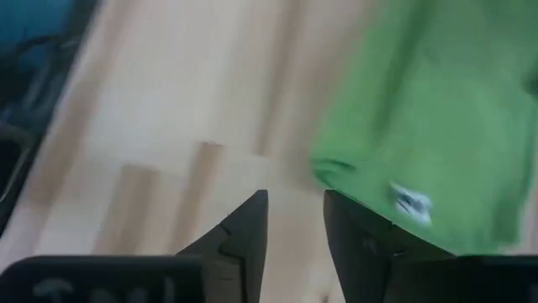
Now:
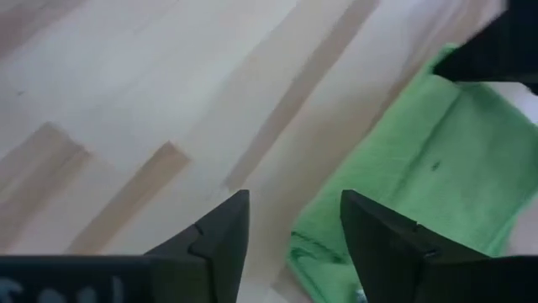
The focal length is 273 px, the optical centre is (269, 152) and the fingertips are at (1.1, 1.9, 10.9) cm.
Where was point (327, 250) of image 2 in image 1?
[346, 165]
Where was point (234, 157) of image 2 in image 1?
[253, 128]
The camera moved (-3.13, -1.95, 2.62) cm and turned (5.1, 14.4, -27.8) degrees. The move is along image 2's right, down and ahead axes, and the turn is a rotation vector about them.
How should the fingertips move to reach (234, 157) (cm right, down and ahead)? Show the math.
Match in image 1: (253, 128)
Lens distortion: small
With the camera's turn undone = (253, 128) rotated by (-5.1, -14.4, 27.8) degrees = (193, 129)
Shift in x = 193 - 234 = -41 px
Pixels from centre = 193 - 269 = -76 px
Depth = (focal length × move right - pixels from centre × move ahead) / shift = (273 × (-3.13) - (-76) × 2.62) / (-41) = (-854.49 - (-199.12)) / (-41) = -655.37 / (-41) = 16.0 cm
Right of the camera = (x - centre x) × depth / focal length = (234 - 269) × 16.0 / 273 = -2.1 cm
Down from the camera = (y - centre y) × depth / focal length = (157 - 152) × 16.0 / 273 = 0.3 cm
From the fingertips = (right, down, depth) - fingertips = (-2.1, 0.3, 16.0) - (1.1, 1.9, 10.9) = (-3.2, -1.6, 5.1) cm
Would closing now pinch that exact spot? no
